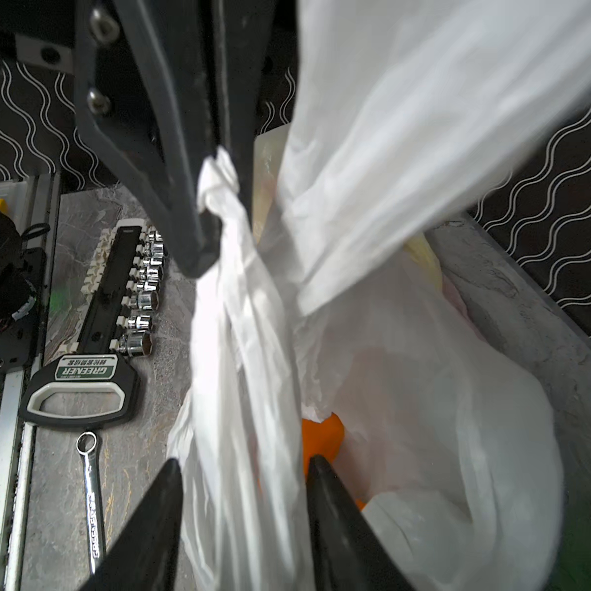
**How much distance separates the camera from the white bag at x=433, y=84? (Unit: inches) Leave out the unit.**
1.8

**Before approaching the white bag at x=433, y=84, how far must I move horizontally and vertically to be lined up? (Unit: inches)**
right by 1.0, up by 3.6

